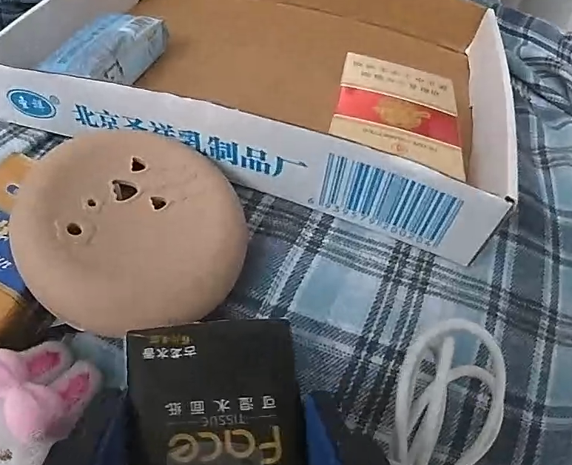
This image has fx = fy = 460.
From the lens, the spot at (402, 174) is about 15 centimeters away.
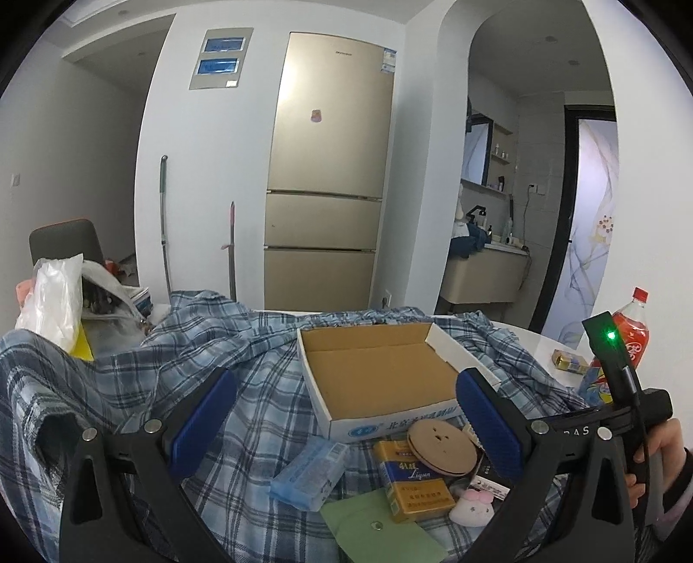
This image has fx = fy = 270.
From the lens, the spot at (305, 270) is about 121 centimeters away.
